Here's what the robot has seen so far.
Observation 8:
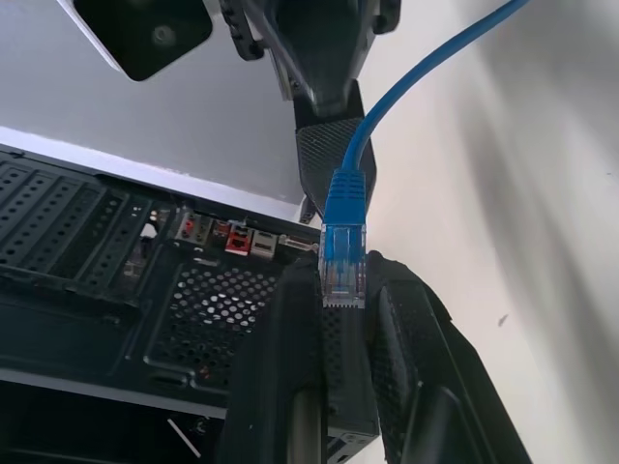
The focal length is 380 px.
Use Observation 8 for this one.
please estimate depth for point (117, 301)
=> 266 mm.
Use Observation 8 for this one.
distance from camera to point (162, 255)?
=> 304 mm.
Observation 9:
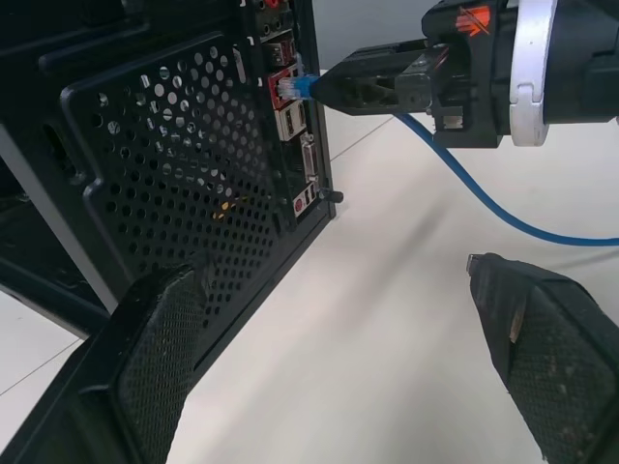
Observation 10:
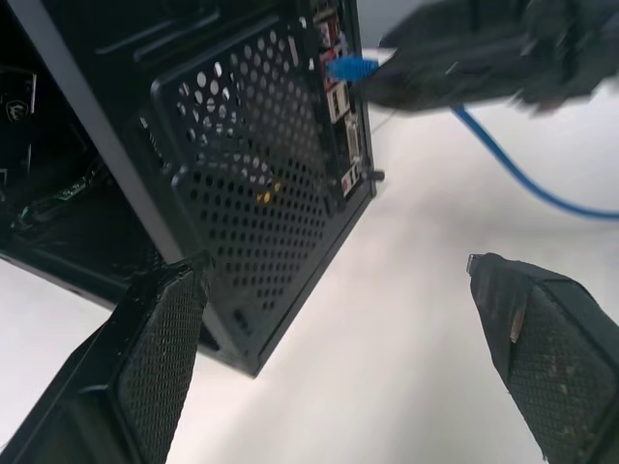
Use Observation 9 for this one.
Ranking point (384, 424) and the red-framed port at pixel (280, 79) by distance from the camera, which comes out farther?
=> The red-framed port at pixel (280, 79).
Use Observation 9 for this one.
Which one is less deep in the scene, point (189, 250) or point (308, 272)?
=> Point (189, 250).
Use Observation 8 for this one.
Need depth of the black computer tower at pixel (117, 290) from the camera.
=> 271 mm.
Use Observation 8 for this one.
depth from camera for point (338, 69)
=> 80 mm.
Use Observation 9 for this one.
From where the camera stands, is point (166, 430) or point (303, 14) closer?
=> Point (166, 430).
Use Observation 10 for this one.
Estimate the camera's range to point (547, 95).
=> 155 mm.
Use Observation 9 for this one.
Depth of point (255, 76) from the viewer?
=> 213 mm.
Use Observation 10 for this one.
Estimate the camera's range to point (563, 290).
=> 71 mm.
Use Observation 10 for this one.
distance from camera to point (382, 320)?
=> 239 mm.
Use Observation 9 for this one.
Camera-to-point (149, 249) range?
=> 177 mm.
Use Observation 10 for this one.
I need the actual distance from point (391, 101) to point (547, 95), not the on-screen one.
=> 72 mm.
